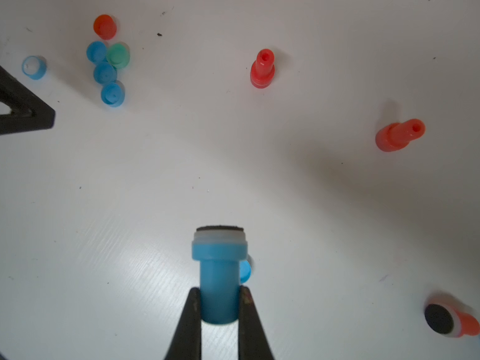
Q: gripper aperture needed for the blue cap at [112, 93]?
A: 2.8 centimeters
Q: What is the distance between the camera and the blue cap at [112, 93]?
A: 24.5 centimeters
